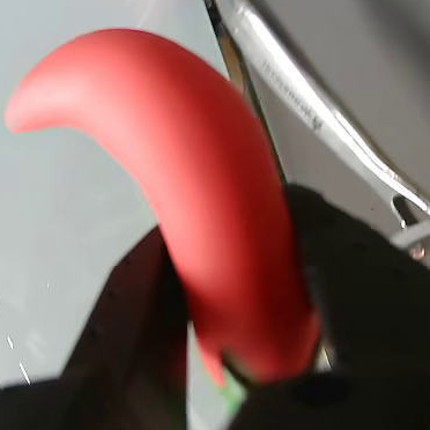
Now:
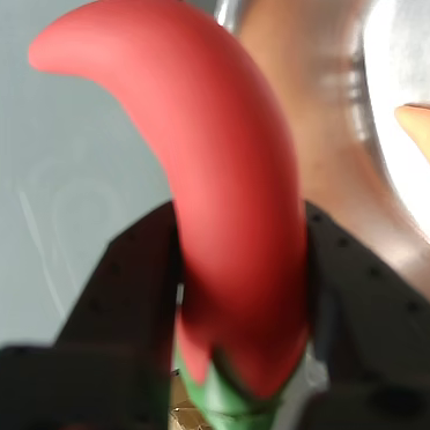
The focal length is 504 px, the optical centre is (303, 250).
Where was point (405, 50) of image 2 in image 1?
out of view
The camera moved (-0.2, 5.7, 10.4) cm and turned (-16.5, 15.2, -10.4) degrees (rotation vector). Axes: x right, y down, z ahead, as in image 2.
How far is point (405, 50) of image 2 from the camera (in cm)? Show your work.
Match in image 1: out of view, so can't triangulate
Depth ~ 25.3 cm
